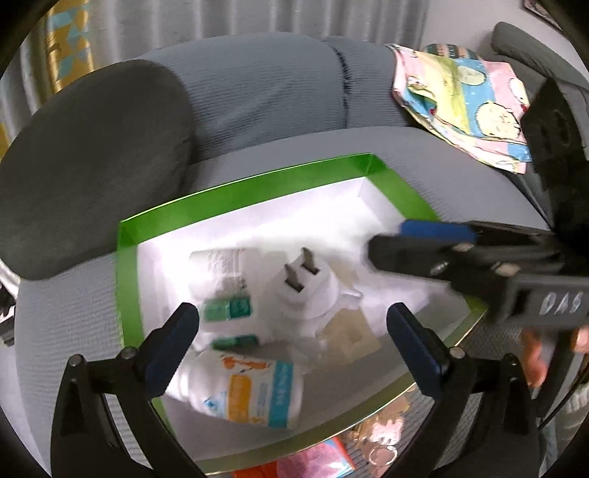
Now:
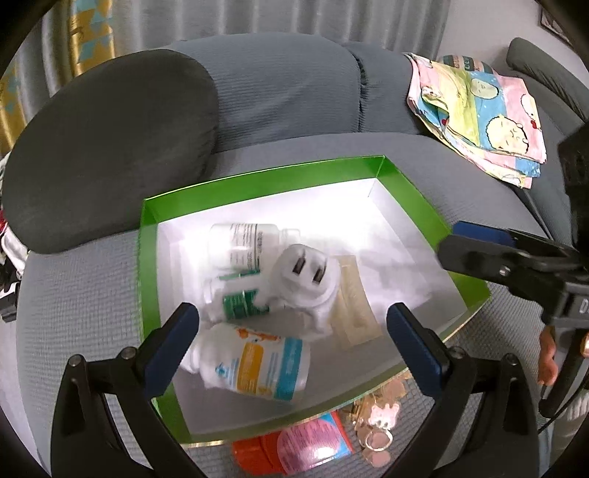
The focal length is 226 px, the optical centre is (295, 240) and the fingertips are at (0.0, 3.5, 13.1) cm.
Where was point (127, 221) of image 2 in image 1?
[107, 244]
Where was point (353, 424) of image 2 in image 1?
[355, 441]
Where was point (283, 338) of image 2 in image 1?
[272, 364]
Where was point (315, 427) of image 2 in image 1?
[314, 450]
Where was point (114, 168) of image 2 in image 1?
[91, 189]
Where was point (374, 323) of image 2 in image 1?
[371, 336]
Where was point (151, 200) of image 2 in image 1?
[127, 221]
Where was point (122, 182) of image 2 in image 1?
[99, 204]
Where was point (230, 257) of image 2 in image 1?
[210, 284]
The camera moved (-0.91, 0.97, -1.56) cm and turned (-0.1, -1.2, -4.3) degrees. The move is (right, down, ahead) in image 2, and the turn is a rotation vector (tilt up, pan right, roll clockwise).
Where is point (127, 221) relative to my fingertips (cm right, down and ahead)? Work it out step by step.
Same point in image 1: (107, 244)
Lens distortion: too large to triangulate
Estimated depth ≈ 21.3 cm
Right of the camera ≈ -20.0 cm
Down from the camera ≈ -2.2 cm
Offset = (right, down, depth) − fingertips = (-20.0, -2.2, 21.3) − (0.0, 3.5, 13.1) = (-20.0, -5.7, 8.2) cm
Between the fingers? no
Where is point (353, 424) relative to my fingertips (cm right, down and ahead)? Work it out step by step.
Same point in image 1: (355, 441)
Lens distortion: too large to triangulate
Estimated depth ≈ 12.1 cm
Right of the camera ≈ 4.3 cm
Down from the camera ≈ 13.6 cm
Offset = (right, down, depth) − fingertips = (4.3, 13.6, 12.1) − (0.0, 3.5, 13.1) = (4.3, 10.1, -1.0) cm
Between the fingers? no
